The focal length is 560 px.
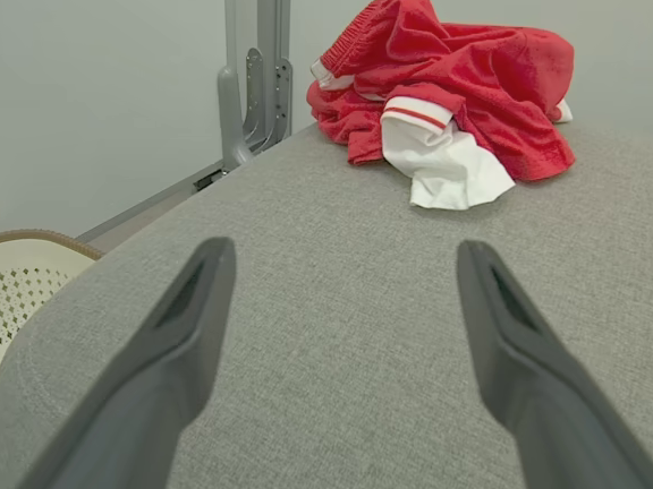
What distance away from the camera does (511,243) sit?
1.079ft

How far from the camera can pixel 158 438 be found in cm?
7.3

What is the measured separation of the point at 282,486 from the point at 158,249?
17.1 centimetres

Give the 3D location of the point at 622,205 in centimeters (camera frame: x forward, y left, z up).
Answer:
(36.7, -19.7, 2.6)

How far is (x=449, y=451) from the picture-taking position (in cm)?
23.0

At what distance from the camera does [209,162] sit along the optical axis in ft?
3.17

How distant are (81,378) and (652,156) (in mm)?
439

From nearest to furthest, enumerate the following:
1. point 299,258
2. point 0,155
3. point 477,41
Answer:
point 299,258, point 477,41, point 0,155

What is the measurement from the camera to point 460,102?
0.36 m

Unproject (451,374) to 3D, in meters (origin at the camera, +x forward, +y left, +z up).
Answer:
(0.256, -0.057, -0.059)

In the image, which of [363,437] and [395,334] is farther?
[395,334]

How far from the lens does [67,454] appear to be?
0.213ft

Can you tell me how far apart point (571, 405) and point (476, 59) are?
34.7 cm

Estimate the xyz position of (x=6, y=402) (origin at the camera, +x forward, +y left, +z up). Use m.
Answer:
(0.273, 0.159, -0.079)

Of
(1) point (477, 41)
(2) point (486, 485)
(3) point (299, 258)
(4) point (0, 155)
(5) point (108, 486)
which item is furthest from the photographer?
(4) point (0, 155)

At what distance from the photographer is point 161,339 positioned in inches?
3.16

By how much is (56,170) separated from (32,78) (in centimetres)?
12.4

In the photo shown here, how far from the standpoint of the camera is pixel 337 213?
35.6 cm

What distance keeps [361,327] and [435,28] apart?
0.24 metres

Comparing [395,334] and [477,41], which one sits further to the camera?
[477,41]

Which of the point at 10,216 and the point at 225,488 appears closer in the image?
the point at 225,488

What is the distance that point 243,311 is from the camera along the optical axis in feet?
0.94

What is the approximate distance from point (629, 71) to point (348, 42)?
1.685 ft
